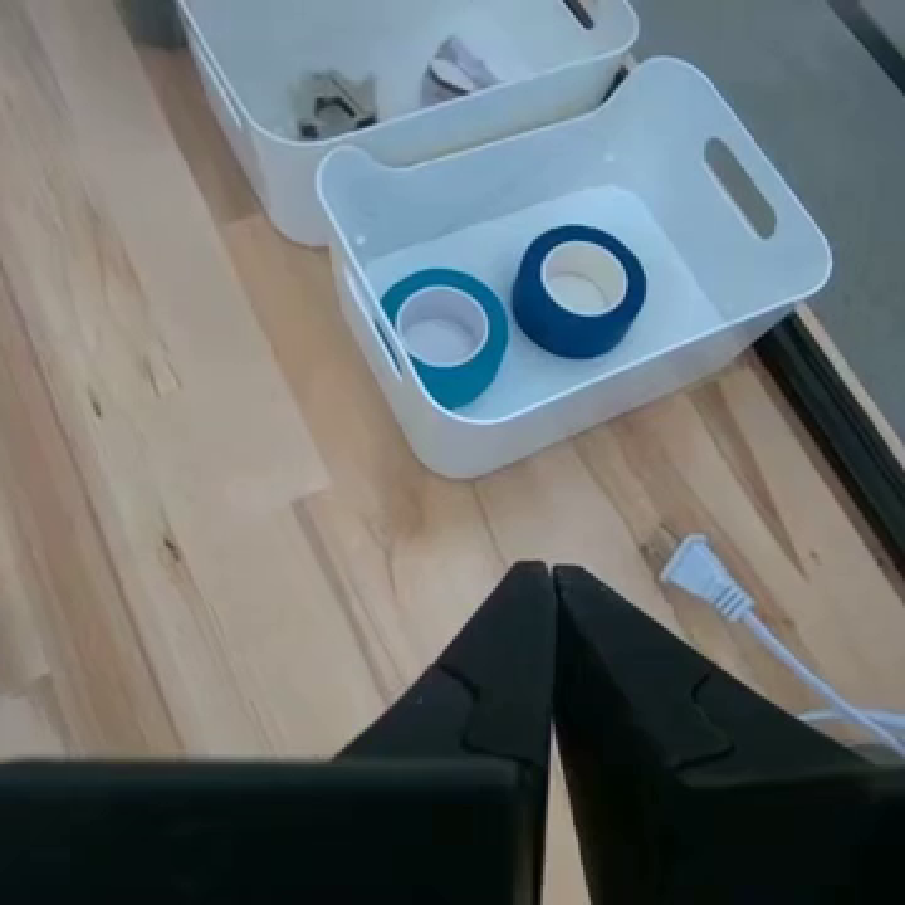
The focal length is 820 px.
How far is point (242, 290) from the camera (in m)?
0.40
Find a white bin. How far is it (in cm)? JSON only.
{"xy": [609, 172], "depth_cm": 43.3}
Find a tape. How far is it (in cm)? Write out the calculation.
Position in the image: (581, 275)
Edges: (548, 351), (607, 234)
Apparent size = √((607 − 548)² + (351 − 234)²) = 131 px
True size ≈ 6.5 cm
Distance from the camera = focal length × true size ÷ apparent size = 820 × 6.5 ÷ 131 = 40.7 cm
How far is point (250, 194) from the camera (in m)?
0.42
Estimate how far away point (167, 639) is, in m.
0.33
